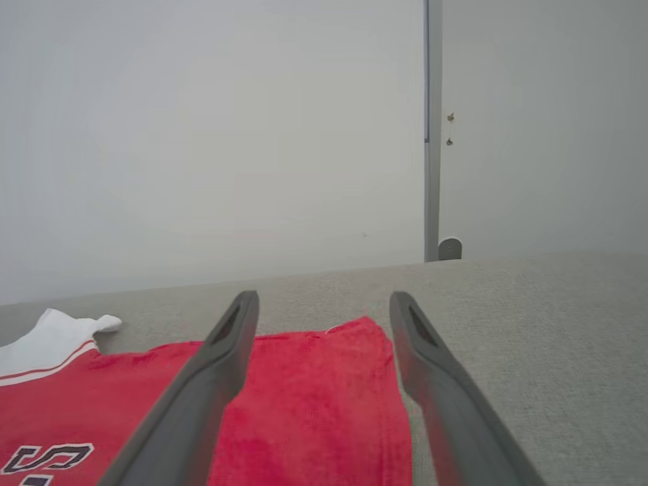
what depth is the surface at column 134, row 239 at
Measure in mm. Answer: 614 millimeters.
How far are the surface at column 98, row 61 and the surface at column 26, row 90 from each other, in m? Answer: 0.140 meters.
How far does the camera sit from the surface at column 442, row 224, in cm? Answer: 65.2 centimeters.
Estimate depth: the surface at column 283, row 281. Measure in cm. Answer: 40.2 centimeters.
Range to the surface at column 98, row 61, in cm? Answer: 46.3 centimeters.
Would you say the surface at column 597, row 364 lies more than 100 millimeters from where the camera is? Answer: Yep.
